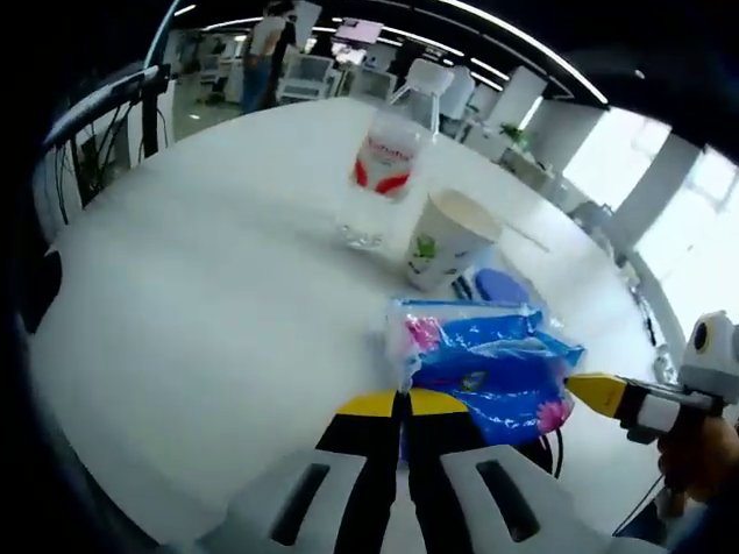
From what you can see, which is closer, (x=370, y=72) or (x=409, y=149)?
(x=409, y=149)

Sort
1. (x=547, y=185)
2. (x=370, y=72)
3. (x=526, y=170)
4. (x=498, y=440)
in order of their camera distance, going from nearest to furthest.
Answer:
(x=498, y=440) → (x=370, y=72) → (x=547, y=185) → (x=526, y=170)

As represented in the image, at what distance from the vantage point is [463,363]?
4.63 inches

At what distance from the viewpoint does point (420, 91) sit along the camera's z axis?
14.3cm

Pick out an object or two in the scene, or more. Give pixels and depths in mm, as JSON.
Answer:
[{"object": "white table", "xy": [206, 299], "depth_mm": 160}, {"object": "blue snack bag", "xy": [491, 364], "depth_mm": 119}, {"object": "paper cup", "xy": [448, 238], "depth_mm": 187}]

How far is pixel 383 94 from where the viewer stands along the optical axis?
186.1cm

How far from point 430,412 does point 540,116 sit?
618.9cm

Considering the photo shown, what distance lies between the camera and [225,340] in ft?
0.481

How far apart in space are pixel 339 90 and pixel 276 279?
3599 mm

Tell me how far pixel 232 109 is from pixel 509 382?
397.4cm

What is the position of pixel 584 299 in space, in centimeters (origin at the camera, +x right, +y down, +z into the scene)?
(44.5, 4.4, 36.9)

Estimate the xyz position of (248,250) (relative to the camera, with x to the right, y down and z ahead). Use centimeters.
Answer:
(-10.8, -2.4, 20.2)

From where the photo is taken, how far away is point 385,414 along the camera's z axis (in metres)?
0.083

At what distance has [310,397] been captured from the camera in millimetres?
142

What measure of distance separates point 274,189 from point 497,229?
249mm

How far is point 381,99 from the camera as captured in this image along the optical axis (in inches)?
74.87

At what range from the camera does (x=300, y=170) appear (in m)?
0.316

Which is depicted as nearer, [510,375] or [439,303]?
[510,375]
